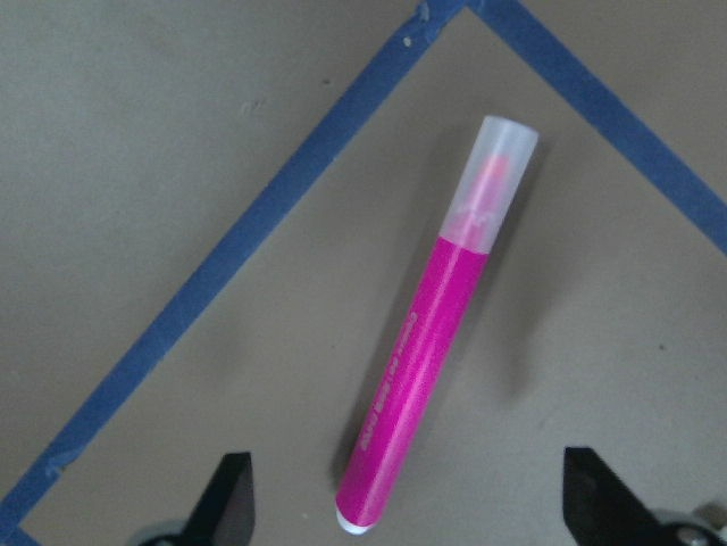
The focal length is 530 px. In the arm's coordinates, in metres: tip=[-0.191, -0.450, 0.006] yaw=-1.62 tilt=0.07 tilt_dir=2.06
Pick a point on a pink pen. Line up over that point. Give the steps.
Pink pen: pixel (427, 353)
Spot straight below the gripper: (404, 459)
Gap right in the picture ≈ 0.006 m
Gap up in the picture ≈ 0.035 m
Picture right, in the arm's axes = (cos(yaw), sin(yaw)) = (cos(-1.62), sin(-1.62)) = (-0.049, -0.999)
Picture up, in the arm's axes = (-sin(yaw), cos(yaw)) = (0.999, -0.049)
Move = gap right × picture right + gap up × picture up = 0.006 × (-0.049, -0.999) + 0.035 × (0.999, -0.049) = (0.035, -0.008) m
Target = tip + move = (-0.191, -0.450) + (0.035, -0.008) = (-0.156, -0.458) m
Length of the move = √(0.035² + (-0.008)²) = 0.036 m
Lined up before moving (within 0.02 m)? 0.036 ≥ 0.02, so no
